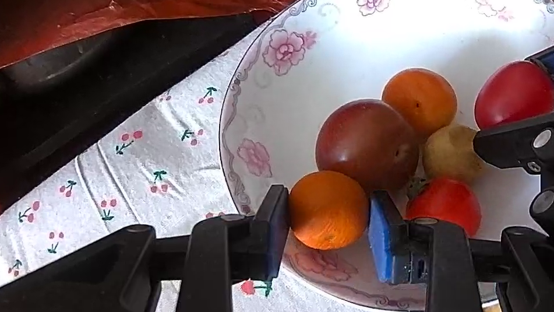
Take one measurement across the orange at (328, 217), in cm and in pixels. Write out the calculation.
Physical span ≈ 2.8 cm
Edges: (328, 171), (328, 250)
Span in the image = 250 − 171 = 79 px
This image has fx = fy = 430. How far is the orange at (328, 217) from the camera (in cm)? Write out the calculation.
Distance = focal length × physical span ÷ span in the image = 430 × 2.8 ÷ 79 = 15.2 cm
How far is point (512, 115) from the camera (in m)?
0.152
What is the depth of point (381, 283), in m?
0.148
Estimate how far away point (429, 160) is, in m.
0.173
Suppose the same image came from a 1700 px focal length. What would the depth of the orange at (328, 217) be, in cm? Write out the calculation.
Distance = focal length × physical span ÷ span in the image = 1700 × 2.8 ÷ 79 = 60.3 cm
